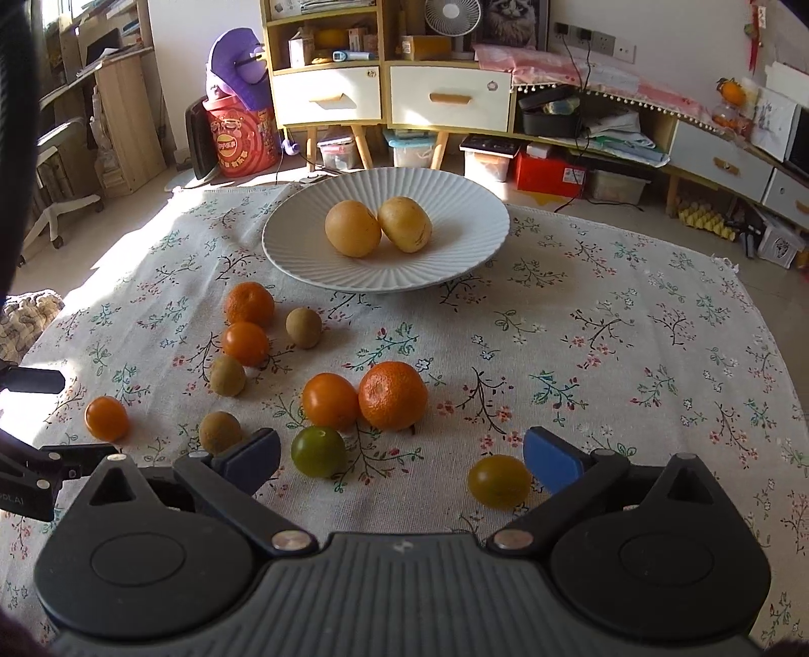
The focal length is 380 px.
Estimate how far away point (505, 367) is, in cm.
23.8
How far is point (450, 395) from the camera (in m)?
0.22
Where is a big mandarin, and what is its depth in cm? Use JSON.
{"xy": [391, 388], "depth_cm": 19.1}
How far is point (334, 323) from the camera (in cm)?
27.2
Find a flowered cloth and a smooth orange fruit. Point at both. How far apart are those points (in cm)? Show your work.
Flowered cloth: pixel (631, 324), depth ~ 26.3 cm
Smooth orange fruit: pixel (330, 401), depth ~ 20.1 cm
Difference in the image plane ~ 22.9 cm
Depth difference = 26.3 - 20.1 = 6.2 cm
Straight-line distance = sqrt(difference in the image plane**2 + depth difference**2) = sqrt(22.9**2 + 6.2**2) = 23.7 cm
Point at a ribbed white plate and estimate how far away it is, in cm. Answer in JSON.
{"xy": [455, 201], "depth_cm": 33.9}
